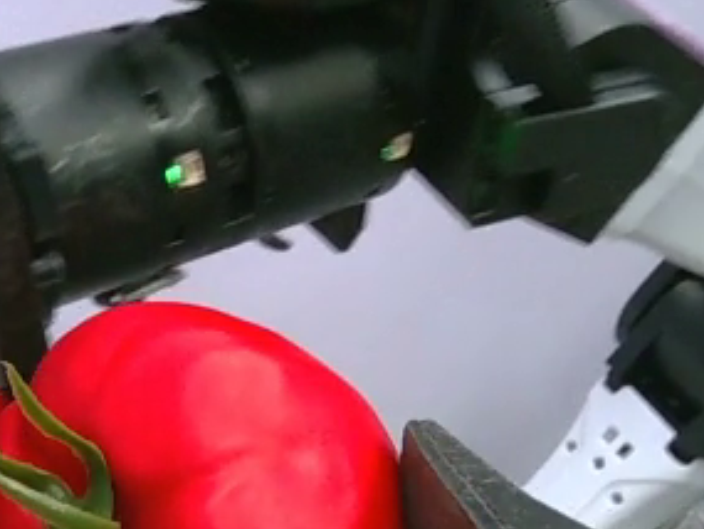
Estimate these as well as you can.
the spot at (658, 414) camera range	18.3 inches
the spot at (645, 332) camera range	18.3 inches
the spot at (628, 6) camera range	9.8 inches
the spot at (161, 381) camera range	5.3 inches
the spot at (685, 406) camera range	18.0 inches
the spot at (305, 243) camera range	29.7 inches
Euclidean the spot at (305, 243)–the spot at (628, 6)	20.4 inches
